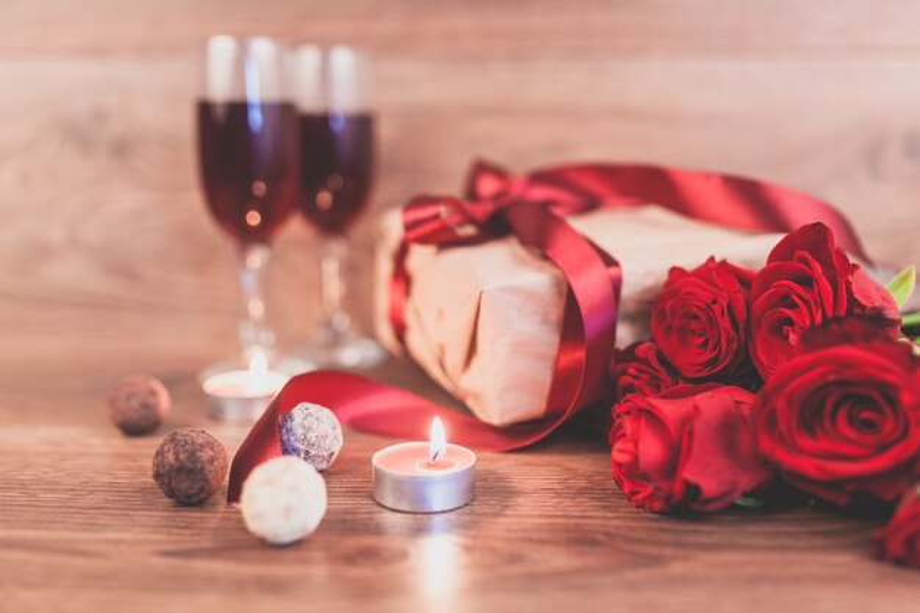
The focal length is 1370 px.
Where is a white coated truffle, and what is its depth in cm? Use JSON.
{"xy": [282, 500], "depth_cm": 47.4}
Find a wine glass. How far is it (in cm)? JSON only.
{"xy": [250, 171], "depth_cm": 66.3}
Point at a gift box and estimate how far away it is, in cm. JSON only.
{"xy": [525, 302], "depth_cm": 57.3}
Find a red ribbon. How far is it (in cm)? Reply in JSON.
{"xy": [576, 265], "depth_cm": 56.8}
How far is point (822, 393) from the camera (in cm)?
47.1
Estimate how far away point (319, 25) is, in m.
0.771
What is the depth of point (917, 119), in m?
0.764
